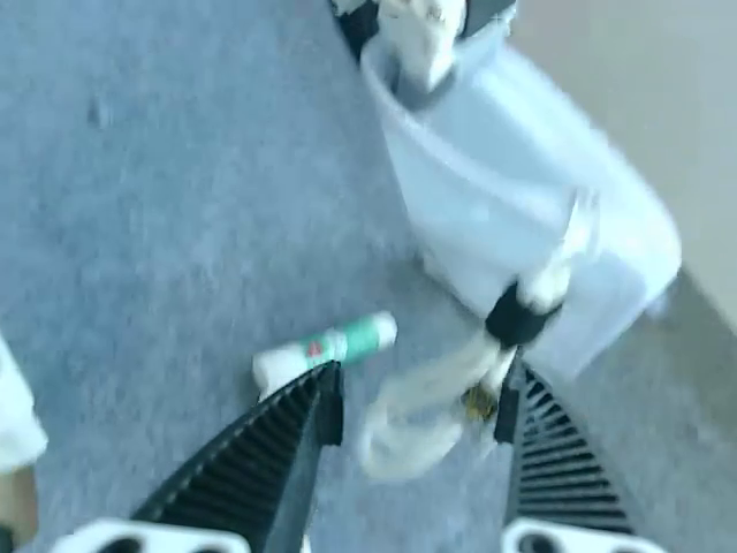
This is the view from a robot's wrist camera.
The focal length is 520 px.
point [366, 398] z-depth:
29.1 centimeters
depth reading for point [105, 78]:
36.0 centimeters
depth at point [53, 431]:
22.6 centimeters
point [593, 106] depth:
56.3 centimeters
